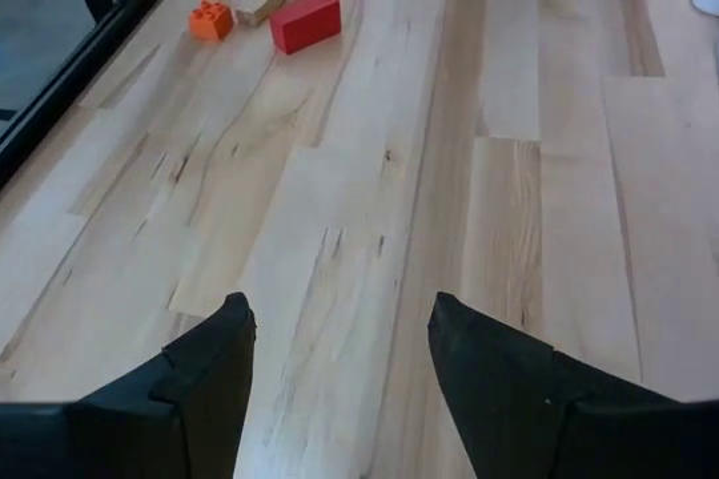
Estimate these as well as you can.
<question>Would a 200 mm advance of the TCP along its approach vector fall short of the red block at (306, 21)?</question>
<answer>yes</answer>
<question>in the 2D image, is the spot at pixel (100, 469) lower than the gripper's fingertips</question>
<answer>yes</answer>
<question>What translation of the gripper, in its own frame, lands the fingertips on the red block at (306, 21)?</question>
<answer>left 1 cm, up 11 cm, forward 33 cm</answer>
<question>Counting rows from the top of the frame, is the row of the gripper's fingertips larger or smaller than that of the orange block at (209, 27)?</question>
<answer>larger</answer>
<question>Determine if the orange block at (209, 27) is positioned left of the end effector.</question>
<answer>yes</answer>
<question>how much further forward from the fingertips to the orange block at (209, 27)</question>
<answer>37 cm</answer>
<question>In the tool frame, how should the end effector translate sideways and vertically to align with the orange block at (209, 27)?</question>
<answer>left 10 cm, up 11 cm</answer>
